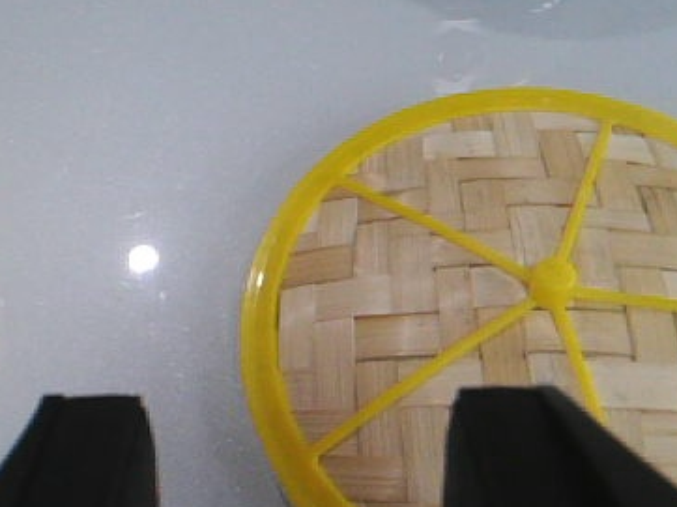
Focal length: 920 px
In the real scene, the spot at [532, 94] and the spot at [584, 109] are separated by 23 mm, point to point.
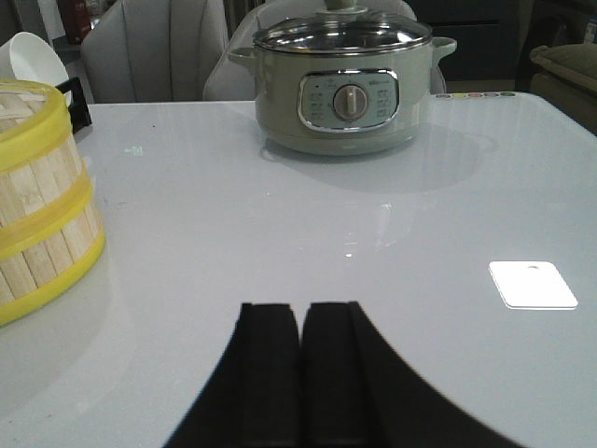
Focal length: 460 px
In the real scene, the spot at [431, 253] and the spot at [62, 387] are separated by 316 mm, point to point.
